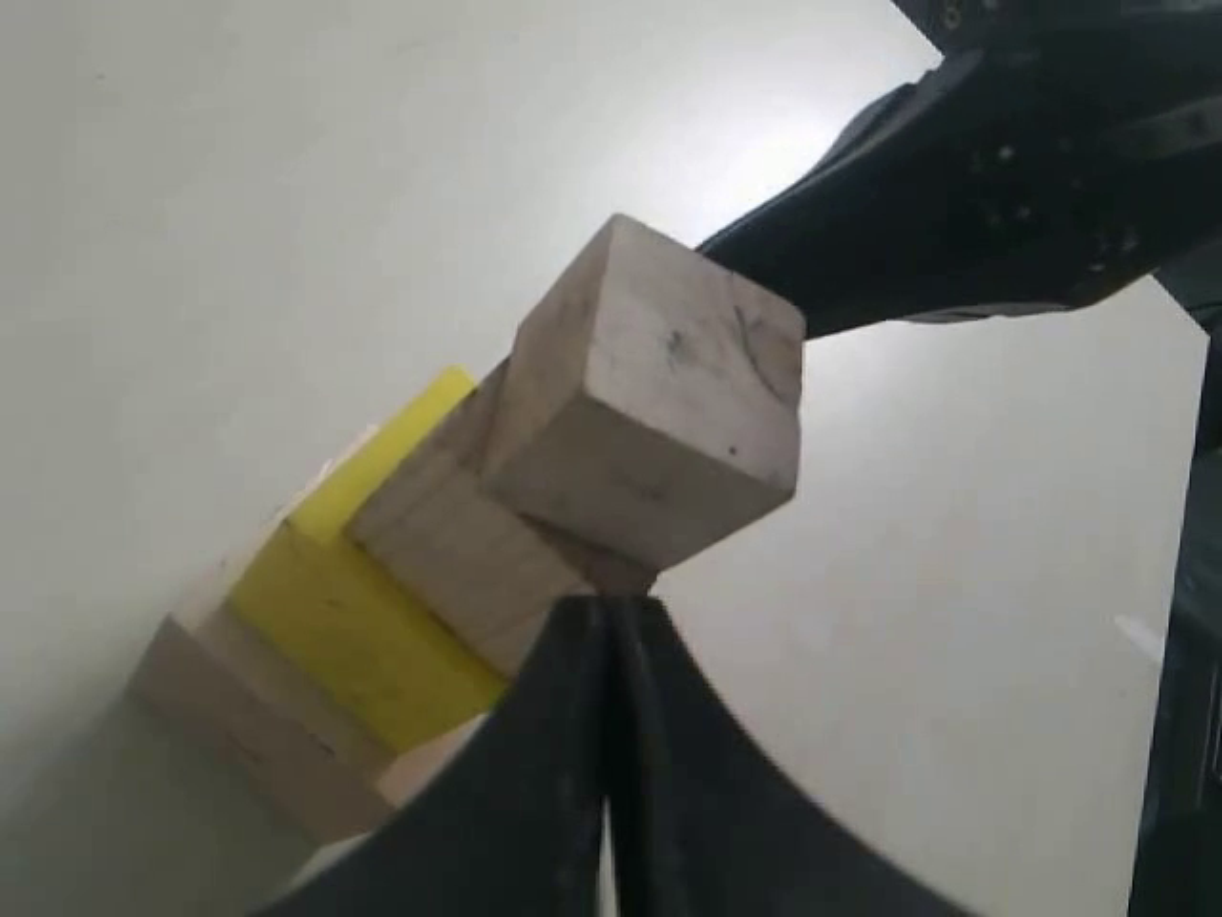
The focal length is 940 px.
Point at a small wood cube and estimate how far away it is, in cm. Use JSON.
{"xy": [646, 434], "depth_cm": 13.8}
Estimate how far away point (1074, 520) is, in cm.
58.5
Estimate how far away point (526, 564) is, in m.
0.170
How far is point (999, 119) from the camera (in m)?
0.164
